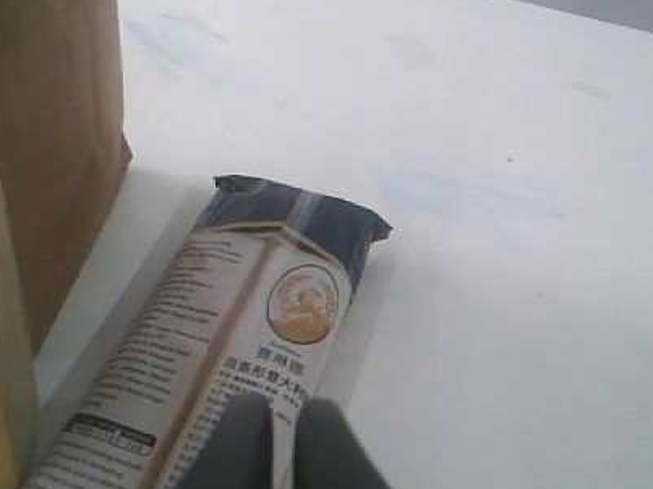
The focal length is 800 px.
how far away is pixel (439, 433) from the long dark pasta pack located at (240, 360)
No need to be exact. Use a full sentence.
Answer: In the real scene, the long dark pasta pack located at (240, 360) and pixel (439, 433) are separated by 4 in, point to point.
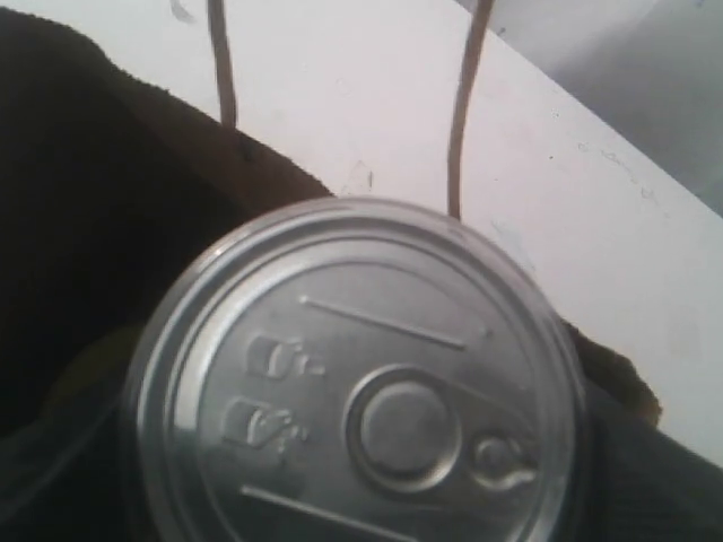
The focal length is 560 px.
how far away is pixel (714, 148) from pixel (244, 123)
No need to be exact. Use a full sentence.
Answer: In the real scene, pixel (244, 123) and pixel (714, 148) are separated by 18 in, point to point.
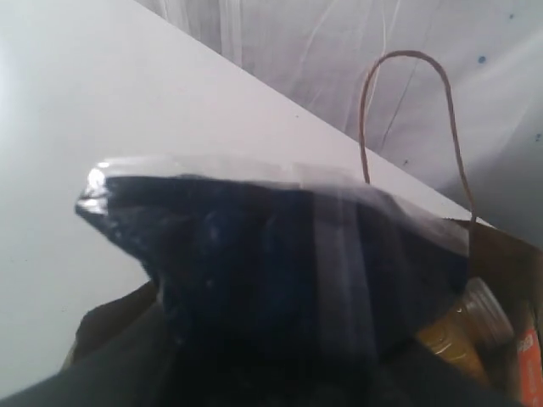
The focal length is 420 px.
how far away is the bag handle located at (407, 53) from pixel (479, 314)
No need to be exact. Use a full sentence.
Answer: In the real scene, pixel (479, 314) and the bag handle located at (407, 53) are separated by 19 in, point to point.
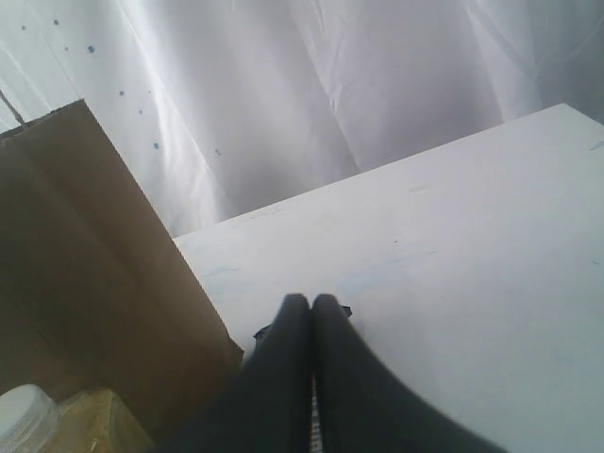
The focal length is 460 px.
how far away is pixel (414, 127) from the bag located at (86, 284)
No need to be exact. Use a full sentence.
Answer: In the real scene, the bag located at (86, 284) and pixel (414, 127) are separated by 24 in, point to point.
